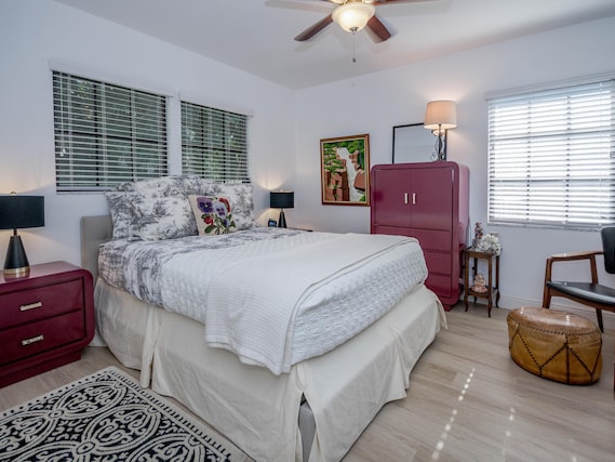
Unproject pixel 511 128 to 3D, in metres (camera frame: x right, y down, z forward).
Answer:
(2.07, -1.04, 3.54)

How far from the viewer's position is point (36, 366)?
2.27 metres

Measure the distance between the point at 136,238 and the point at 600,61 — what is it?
13.9 feet

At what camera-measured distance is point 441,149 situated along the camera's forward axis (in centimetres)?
390

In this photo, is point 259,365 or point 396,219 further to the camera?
point 396,219

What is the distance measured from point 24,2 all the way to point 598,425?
4.53m

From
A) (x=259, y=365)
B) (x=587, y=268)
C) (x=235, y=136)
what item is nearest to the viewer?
(x=259, y=365)

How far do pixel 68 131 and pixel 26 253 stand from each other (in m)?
1.02

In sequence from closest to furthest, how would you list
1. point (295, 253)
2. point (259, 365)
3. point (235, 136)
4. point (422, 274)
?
point (259, 365) → point (295, 253) → point (422, 274) → point (235, 136)

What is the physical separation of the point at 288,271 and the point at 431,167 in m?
2.37

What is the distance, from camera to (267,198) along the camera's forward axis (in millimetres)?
4756

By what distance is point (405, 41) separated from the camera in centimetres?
343

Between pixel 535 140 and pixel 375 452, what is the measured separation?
3264 mm

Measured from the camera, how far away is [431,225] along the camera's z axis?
3522 mm

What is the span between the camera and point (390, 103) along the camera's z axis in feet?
14.0

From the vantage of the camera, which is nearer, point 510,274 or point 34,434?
point 34,434

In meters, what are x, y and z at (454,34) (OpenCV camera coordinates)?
(1.38, -1.85, 3.28)

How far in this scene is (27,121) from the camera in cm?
259

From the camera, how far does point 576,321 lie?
2.27 metres

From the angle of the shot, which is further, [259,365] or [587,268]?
[587,268]

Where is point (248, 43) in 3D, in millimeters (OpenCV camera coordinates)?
(-600, -1887, 3497)

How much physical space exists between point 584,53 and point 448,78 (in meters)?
1.17

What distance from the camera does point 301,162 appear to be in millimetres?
5175
